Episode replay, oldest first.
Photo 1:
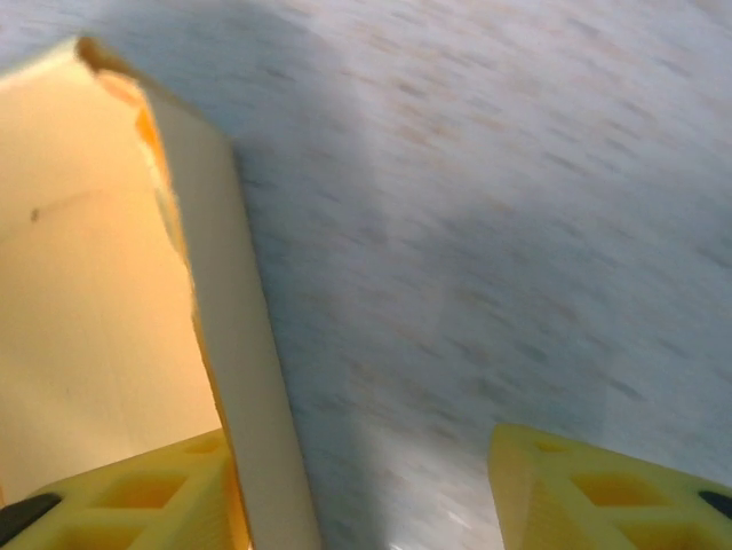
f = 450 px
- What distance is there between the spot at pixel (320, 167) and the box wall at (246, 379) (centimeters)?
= 5.3
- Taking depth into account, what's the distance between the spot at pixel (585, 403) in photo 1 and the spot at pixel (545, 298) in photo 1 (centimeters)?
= 2.5
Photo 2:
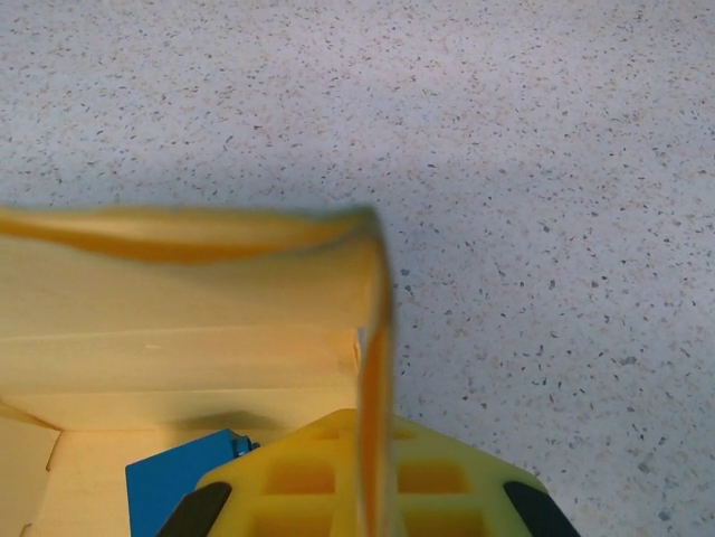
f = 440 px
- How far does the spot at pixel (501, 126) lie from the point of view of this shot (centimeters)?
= 26.1
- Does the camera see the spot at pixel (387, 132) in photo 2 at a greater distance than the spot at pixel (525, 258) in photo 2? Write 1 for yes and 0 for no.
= 1
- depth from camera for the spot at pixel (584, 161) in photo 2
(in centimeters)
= 24.6
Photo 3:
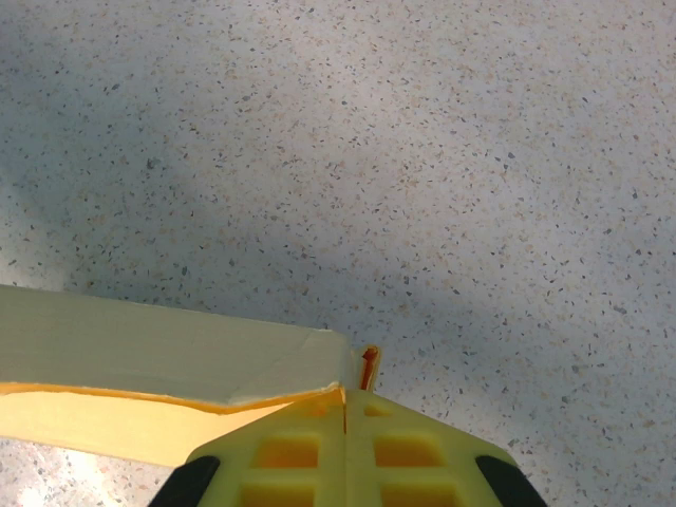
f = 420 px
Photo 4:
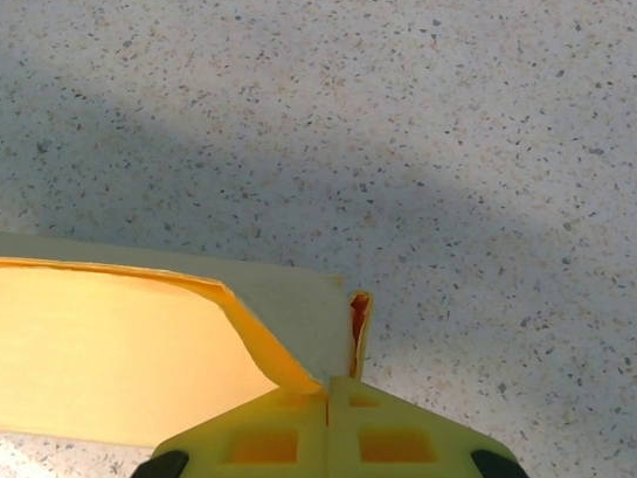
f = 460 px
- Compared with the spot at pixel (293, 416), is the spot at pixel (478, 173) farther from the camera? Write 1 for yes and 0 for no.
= 1
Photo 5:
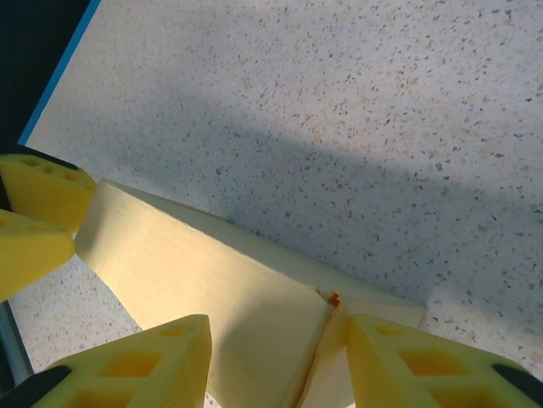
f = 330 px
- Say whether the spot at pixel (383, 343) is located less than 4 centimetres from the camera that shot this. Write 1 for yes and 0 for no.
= 0
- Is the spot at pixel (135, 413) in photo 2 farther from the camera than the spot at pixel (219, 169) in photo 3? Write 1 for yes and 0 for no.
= 0
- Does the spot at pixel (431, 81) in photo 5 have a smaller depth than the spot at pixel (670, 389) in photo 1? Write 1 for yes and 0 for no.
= 0
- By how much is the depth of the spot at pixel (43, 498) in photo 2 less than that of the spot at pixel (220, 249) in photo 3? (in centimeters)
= 5.4
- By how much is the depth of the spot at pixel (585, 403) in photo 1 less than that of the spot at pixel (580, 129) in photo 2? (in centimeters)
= 16.0
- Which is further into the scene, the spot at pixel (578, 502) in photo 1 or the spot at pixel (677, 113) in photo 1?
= spot at pixel (677, 113) in photo 1
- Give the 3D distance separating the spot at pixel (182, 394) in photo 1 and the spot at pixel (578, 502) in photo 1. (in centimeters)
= 9.8
